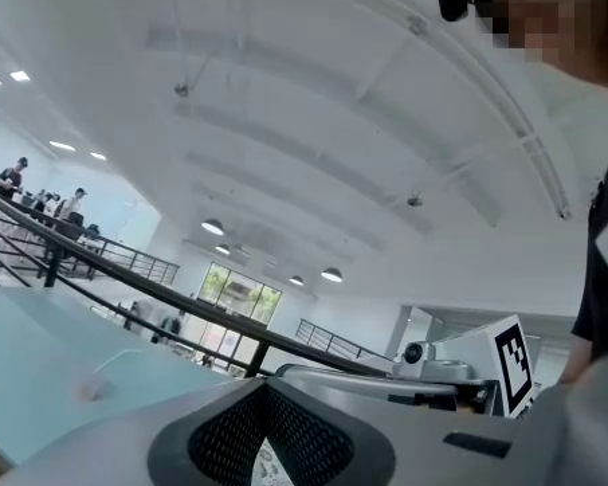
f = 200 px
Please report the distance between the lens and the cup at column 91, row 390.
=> Approximately 0.9ft.
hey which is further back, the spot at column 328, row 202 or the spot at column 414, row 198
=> Probably the spot at column 328, row 202.
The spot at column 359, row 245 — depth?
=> Somewhere near 18.0ft.
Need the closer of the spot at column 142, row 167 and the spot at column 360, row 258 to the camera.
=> The closer one is the spot at column 142, row 167.
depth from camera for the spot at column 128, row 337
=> It's 2.1ft away.
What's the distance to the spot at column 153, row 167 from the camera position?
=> 12.0ft from the camera.
